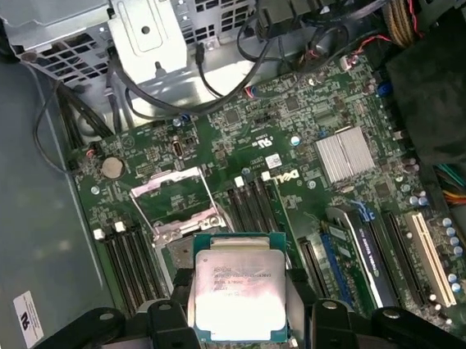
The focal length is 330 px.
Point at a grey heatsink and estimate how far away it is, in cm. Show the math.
Position in the image: (344, 152)
Edge pixels: (322, 163), (367, 146)
Apparent size = √((367 - 322)² + (163 - 146)²) = 48 px
Real size ≈ 4.5 cm
Distance = focal length · real size / apparent size = 330 · 4.5 / 48 = 30.9 cm
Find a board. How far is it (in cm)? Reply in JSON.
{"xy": [256, 138], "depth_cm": 31.0}
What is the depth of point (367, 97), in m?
0.311
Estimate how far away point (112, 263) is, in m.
0.299
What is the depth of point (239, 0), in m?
0.274
